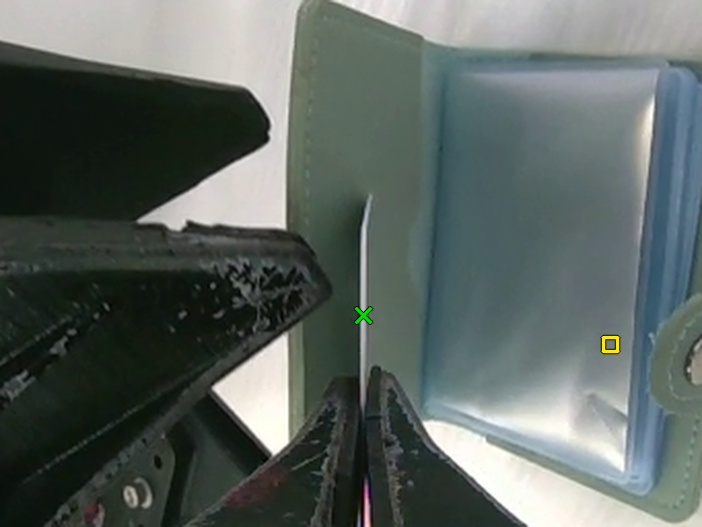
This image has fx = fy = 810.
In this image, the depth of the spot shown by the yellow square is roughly 16.6 cm.
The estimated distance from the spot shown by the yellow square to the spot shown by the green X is 5.2 cm.
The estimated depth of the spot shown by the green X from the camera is 16.6 cm.
